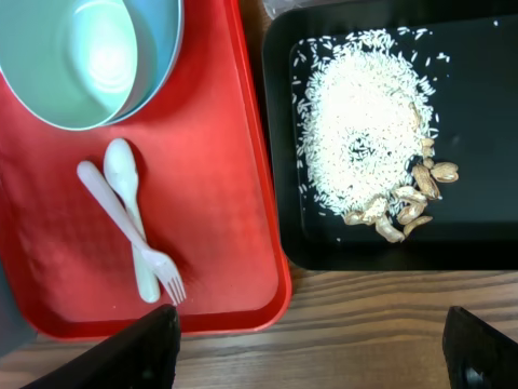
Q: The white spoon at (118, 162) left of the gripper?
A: Yes.
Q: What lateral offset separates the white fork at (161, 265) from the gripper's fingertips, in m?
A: 0.141 m to the left.
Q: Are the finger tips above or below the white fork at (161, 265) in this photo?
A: Below.
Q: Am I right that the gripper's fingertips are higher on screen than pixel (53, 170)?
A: No.
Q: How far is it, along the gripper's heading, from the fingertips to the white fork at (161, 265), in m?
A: 0.196 m.
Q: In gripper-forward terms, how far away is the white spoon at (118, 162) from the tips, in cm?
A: 22.3 cm.
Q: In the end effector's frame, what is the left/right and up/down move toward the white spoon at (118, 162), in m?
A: 0.175 m to the left, 0.033 m down.
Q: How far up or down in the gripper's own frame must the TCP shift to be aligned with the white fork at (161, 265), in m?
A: 0.124 m down.
